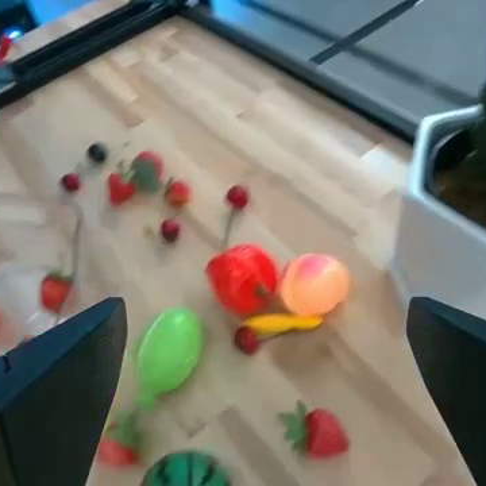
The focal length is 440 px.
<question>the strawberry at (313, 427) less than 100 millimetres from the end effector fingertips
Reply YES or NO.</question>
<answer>NO</answer>
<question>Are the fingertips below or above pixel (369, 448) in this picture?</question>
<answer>Above</answer>
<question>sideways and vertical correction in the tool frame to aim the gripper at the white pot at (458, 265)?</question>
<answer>Right 127 millimetres / down 56 millimetres</answer>
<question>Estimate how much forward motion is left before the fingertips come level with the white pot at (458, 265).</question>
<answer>155 millimetres</answer>
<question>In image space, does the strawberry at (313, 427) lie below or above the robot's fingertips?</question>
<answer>Below</answer>
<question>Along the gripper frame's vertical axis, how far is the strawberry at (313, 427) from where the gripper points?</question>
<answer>Down 177 millimetres</answer>
